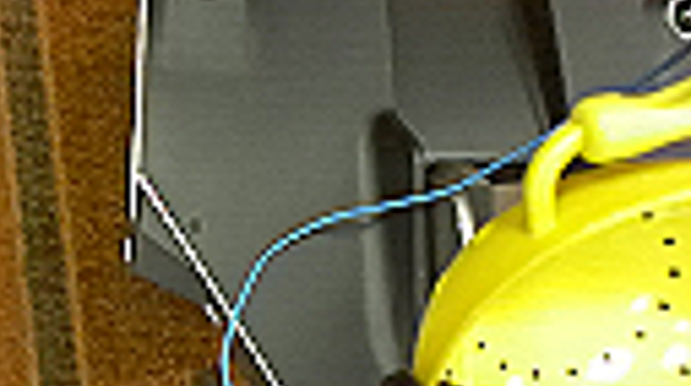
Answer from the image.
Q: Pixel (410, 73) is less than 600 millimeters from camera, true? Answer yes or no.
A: yes
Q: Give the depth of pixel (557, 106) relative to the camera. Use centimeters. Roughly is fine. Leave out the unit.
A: 53
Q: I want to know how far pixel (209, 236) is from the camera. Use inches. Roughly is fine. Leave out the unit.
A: 15
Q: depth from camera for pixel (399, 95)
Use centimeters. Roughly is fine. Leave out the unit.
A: 48
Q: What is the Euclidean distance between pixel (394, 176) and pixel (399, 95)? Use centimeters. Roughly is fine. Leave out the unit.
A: 10
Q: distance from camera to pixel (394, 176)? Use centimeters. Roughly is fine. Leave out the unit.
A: 42
